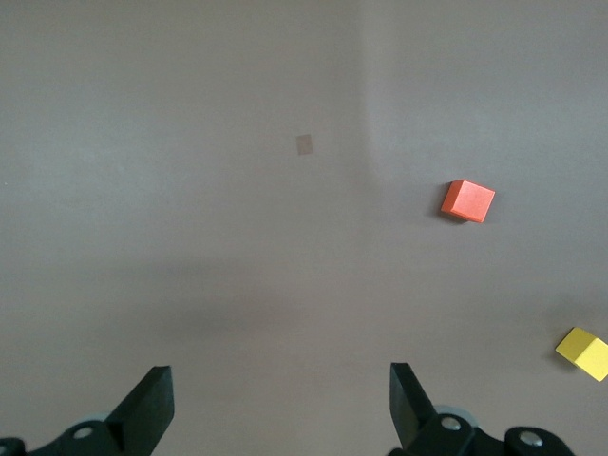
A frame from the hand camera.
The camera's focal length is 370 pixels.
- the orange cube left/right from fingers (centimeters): right by 23.9
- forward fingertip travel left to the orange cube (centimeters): 37.0
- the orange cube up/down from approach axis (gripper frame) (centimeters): up by 7.4
